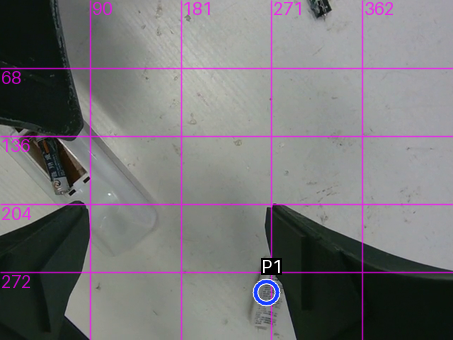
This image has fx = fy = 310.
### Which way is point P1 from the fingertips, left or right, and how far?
Right: 6.9cm.

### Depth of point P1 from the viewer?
Roughly 24.1cm.

